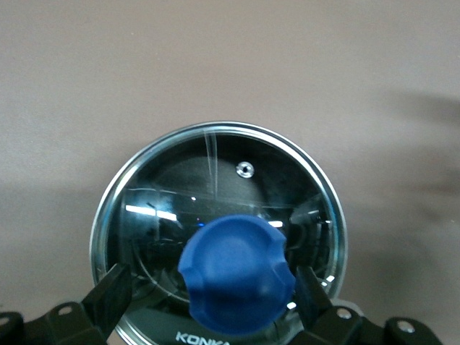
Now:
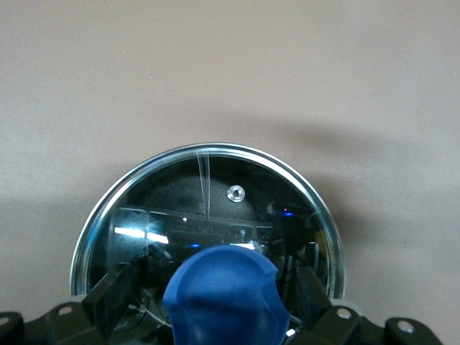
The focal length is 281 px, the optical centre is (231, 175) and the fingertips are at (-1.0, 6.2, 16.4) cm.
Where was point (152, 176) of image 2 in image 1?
[161, 156]
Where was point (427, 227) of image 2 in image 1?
[427, 209]
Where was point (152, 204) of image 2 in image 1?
[161, 183]
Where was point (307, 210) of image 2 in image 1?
[313, 189]
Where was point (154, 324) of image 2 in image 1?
[163, 294]
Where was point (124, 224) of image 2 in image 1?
[135, 202]
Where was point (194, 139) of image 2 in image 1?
[202, 117]
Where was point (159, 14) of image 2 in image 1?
out of view
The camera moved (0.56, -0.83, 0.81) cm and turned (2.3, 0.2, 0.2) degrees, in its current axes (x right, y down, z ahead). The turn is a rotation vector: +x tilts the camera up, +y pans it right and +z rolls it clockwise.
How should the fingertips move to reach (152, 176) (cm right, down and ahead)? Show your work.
Match in image 1: (161, 156)
Lens distortion: small
Without the rotation = (161, 156) rotated by (-2.3, -0.2, -0.2) degrees = (160, 168)
Disparity in x = 160 - 152 = 8 px, too small to triangulate
Depth ≈ 18.0 cm
Right of the camera = (x - centre x) · depth / focal length = (152 - 231) · 18.0 / 281 = -5.1 cm
Down from the camera = (y - centre y) · depth / focal length = (176 - 175) · 18.0 / 281 = 0.1 cm
From the fingertips = (right, down, depth) - fingertips = (-5.1, 0.1, 18.0) - (-1.0, 6.2, 16.4) = (-4.1, -6.1, 1.6) cm
Between the fingers? no
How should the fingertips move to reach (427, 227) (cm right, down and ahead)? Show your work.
Match in image 1: (427, 209)
Lens distortion: small
Without the rotation = (427, 209) rotated by (-2.3, -0.2, -0.2) degrees = (427, 220)
Disparity in y = 220 - 227 = -7 px, too small to triangulate
Depth ≈ 29.5 cm
Right of the camera ≈ 20.8 cm
Down from the camera ≈ 5.5 cm
From the fingertips = (right, down, depth) - fingertips = (20.8, 5.5, 29.5) - (-1.0, 6.2, 16.4) = (21.8, -0.7, 13.1) cm
Between the fingers? no
